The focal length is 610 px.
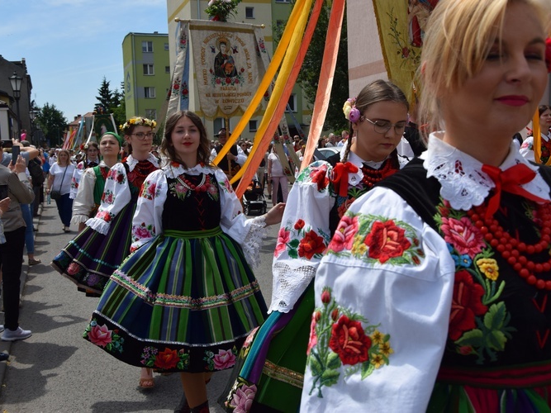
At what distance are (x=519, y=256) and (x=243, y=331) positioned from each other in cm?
276

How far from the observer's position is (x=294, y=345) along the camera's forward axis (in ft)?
8.75

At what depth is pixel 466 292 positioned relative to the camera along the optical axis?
134cm

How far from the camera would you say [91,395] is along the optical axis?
4439 millimetres

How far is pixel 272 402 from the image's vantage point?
257 cm

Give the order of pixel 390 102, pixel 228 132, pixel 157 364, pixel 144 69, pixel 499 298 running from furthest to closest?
1. pixel 144 69
2. pixel 228 132
3. pixel 157 364
4. pixel 390 102
5. pixel 499 298

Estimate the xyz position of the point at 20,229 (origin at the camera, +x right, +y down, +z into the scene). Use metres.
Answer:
(-2.42, 0.22, 5.79)

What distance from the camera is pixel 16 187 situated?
18.8 feet

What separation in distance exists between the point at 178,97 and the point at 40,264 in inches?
151

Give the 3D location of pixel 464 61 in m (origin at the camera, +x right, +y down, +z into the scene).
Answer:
(0.42, -0.32, 1.35)

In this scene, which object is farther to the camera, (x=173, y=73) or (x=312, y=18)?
(x=173, y=73)

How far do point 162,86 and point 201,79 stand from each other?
4908cm

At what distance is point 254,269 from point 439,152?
272 inches

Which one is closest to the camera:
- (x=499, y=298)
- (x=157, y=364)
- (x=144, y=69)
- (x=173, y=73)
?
(x=499, y=298)

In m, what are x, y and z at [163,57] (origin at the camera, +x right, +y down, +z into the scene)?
(-10.35, -13.83, 56.67)

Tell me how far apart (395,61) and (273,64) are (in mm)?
949

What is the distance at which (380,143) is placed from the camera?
318 centimetres

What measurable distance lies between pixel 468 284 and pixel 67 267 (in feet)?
14.7

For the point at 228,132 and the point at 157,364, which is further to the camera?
the point at 228,132

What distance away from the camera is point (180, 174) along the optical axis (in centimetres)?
416

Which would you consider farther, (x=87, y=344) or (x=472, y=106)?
(x=87, y=344)

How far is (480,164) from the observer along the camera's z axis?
1.48 m

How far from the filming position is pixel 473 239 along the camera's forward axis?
1.39 meters
